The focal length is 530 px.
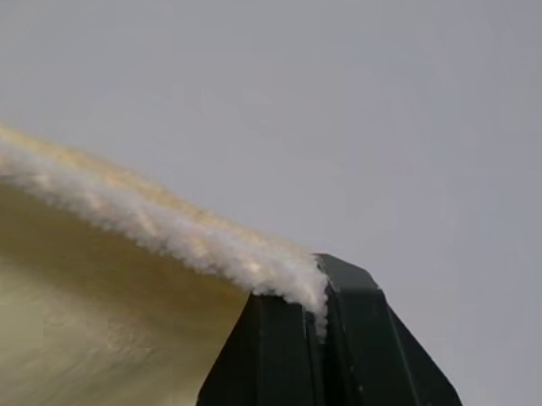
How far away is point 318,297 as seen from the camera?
3.00 inches

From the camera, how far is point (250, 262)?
0.272 ft

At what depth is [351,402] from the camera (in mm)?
65

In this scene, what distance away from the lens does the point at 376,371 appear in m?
0.066

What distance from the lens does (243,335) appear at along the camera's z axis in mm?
70

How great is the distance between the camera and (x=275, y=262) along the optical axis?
8.0 centimetres
